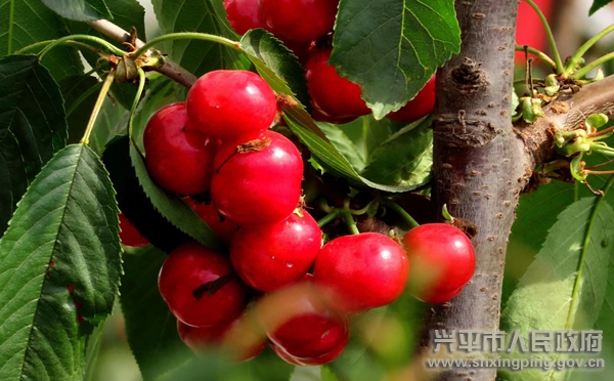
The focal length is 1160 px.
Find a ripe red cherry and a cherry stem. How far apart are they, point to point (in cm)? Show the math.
Ripe red cherry: at (258, 181), depth ≈ 27.7 cm
Cherry stem: at (187, 37), depth ≈ 29.7 cm
Difference in the image plane ≈ 4.1 cm
Depth difference = 29.7 - 27.7 = 2.0 cm
Straight-line distance = √(difference in the image plane² + depth difference²) = √(4.1² + 2.0²) = 4.6 cm
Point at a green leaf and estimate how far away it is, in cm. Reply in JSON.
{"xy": [138, 199], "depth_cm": 30.4}
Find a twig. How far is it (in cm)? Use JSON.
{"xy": [125, 37], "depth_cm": 31.0}
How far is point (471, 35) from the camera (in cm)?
31.3
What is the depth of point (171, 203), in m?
0.29
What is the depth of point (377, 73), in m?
0.29
